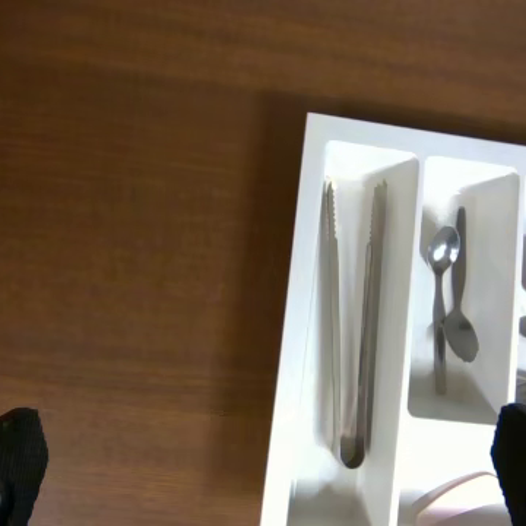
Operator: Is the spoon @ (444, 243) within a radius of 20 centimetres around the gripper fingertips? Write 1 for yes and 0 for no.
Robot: 0
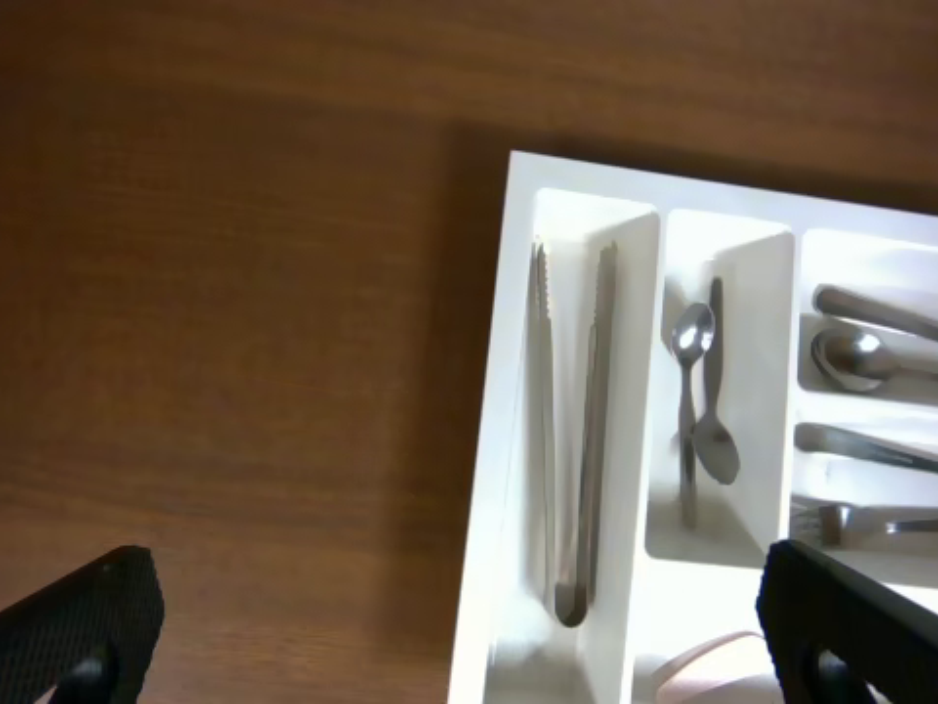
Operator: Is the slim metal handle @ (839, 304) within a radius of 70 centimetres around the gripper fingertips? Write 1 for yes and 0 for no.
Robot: 1
